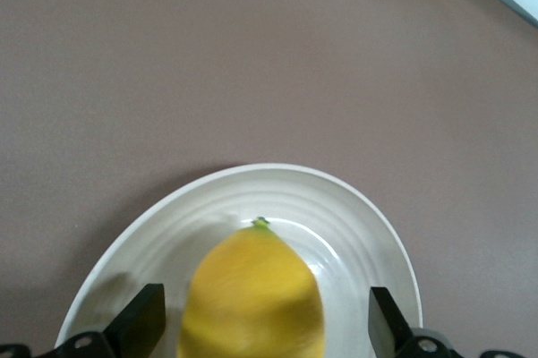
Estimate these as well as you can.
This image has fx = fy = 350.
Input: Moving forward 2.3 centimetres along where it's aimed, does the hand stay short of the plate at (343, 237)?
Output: yes
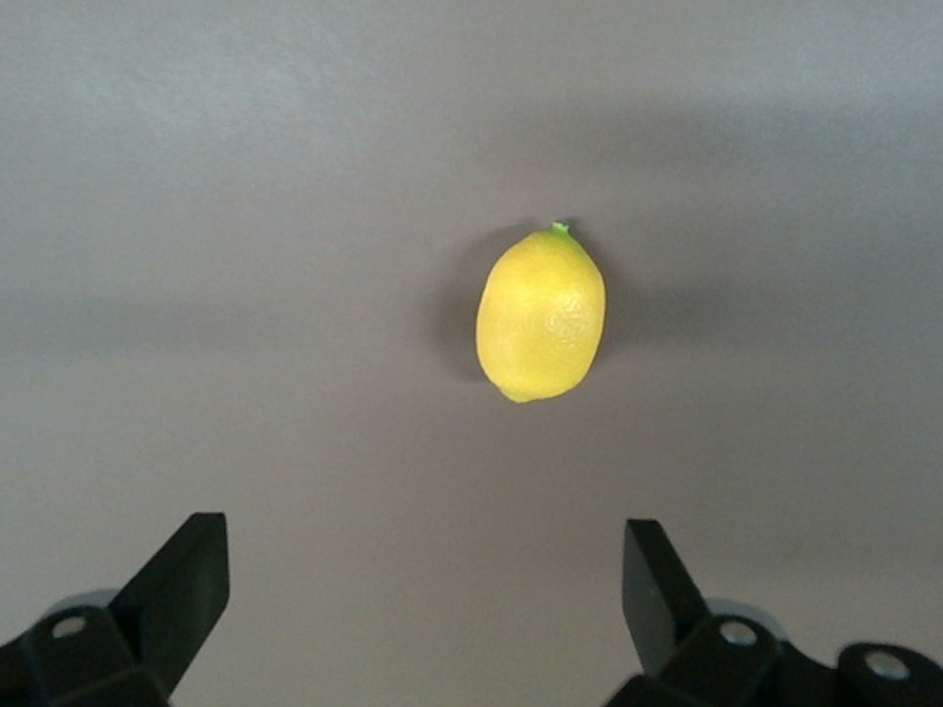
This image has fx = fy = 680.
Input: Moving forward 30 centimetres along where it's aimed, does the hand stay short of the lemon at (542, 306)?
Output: no
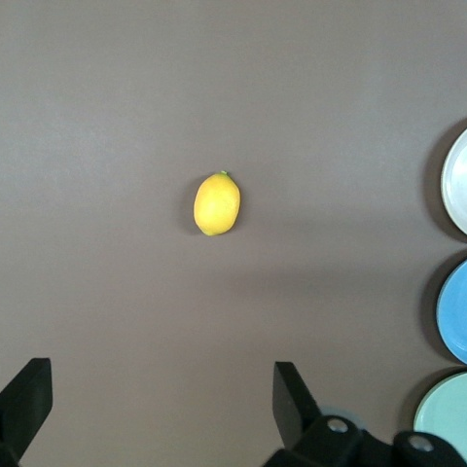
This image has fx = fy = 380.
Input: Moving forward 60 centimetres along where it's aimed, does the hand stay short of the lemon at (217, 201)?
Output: no
